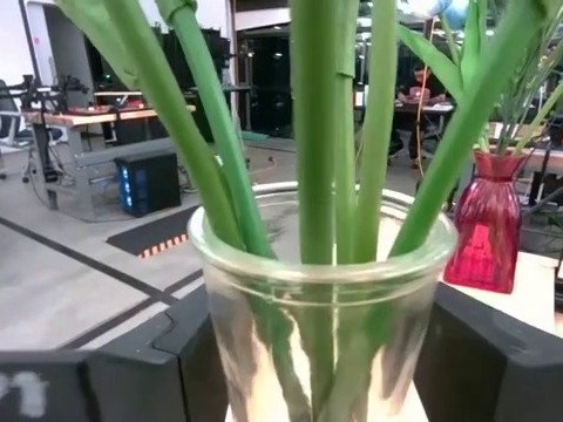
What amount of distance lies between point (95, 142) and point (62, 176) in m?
0.538

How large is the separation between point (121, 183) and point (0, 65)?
2.515 meters

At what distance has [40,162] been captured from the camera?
10.725ft

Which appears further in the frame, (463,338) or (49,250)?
(49,250)

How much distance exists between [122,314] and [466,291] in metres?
1.962

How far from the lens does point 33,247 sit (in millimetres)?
2679

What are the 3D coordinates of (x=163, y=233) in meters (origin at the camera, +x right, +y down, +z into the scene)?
(-0.892, 0.174, 2.878)

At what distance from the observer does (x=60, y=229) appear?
2.989 metres

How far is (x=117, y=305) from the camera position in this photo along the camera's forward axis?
6.639ft

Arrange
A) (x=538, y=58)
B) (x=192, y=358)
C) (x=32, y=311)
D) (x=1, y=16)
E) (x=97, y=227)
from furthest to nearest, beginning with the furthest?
(x=1, y=16)
(x=97, y=227)
(x=32, y=311)
(x=538, y=58)
(x=192, y=358)

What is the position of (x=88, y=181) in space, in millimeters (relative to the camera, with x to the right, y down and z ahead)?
(-1545, -238, 3042)

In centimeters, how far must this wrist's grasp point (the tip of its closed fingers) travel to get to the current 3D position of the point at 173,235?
286.9

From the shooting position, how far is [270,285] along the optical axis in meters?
0.063

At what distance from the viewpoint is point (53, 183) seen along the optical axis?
3337 millimetres

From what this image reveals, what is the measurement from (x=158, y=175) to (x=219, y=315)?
10.922 feet

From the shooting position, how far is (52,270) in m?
2.371

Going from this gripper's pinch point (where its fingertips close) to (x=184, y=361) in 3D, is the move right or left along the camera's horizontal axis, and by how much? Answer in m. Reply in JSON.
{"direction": "left", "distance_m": 0.026}

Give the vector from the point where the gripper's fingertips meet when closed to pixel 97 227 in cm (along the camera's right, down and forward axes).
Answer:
(-146.7, 11.6, 290.0)

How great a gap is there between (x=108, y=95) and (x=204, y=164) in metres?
3.611

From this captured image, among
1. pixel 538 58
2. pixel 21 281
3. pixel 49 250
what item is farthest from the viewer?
pixel 49 250

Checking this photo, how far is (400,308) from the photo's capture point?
0.067 m

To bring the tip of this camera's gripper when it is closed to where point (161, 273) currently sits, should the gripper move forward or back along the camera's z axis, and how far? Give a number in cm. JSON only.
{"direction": "forward", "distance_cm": 222.3}

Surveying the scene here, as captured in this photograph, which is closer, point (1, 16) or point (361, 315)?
point (361, 315)

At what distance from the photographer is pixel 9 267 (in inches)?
94.74

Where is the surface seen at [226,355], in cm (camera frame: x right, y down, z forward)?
(-1.1, 2.9, 7.5)

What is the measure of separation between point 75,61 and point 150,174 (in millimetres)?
2079
